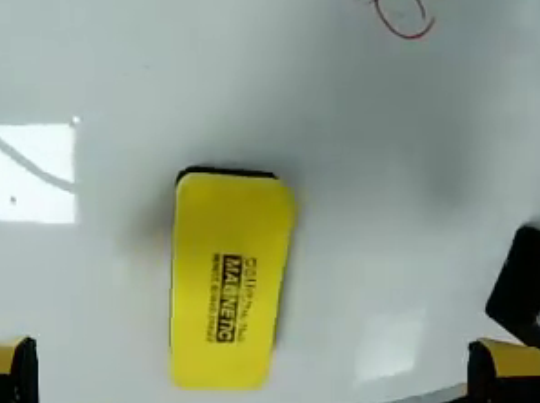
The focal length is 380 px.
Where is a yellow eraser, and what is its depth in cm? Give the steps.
Pixel: (233, 216)
Endpoints: (174, 277), (281, 284)
Apparent size = sqrt((281 - 174)^2 + (284 - 277)^2) = 107 px
Actual size: about 4.7 cm
Distance = focal length * actual size / apparent size = 380 * 4.7 / 107 = 16.7 cm
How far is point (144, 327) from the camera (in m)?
0.187
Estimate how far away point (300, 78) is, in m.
0.174
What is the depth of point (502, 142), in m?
0.204
